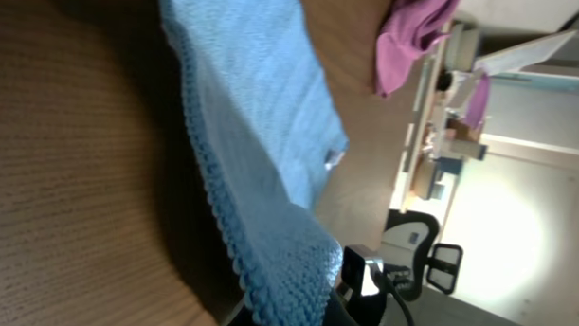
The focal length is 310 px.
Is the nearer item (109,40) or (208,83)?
(109,40)

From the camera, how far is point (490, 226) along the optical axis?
3.277 meters

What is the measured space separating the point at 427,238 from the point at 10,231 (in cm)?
212.7

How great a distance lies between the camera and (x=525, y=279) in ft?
10.465

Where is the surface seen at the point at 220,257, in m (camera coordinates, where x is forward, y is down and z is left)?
(0.245, 0.075, 0.055)

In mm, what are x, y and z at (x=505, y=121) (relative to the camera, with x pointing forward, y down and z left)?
(2877, -391, -2049)

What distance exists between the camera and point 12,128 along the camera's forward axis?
0.109m

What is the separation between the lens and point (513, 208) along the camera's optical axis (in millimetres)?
3170

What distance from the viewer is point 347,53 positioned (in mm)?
361

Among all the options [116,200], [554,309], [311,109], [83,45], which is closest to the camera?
[83,45]

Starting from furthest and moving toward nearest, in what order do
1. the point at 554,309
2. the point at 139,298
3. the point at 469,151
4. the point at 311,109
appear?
the point at 554,309 → the point at 469,151 → the point at 311,109 → the point at 139,298

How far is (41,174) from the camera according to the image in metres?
0.121

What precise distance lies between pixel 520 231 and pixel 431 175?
265.0 centimetres

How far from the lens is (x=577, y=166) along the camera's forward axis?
287.8cm

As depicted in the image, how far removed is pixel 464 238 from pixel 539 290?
83.9 cm

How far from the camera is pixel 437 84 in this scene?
1.247 metres

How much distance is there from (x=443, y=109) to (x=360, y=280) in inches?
48.93

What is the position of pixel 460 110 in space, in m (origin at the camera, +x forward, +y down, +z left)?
(1.344, -0.232, -0.752)

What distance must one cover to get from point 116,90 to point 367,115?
0.419 m

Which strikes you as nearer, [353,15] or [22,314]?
[22,314]

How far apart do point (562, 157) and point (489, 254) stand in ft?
3.953

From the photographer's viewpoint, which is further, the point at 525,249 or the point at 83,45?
the point at 525,249

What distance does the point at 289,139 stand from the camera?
26.6cm
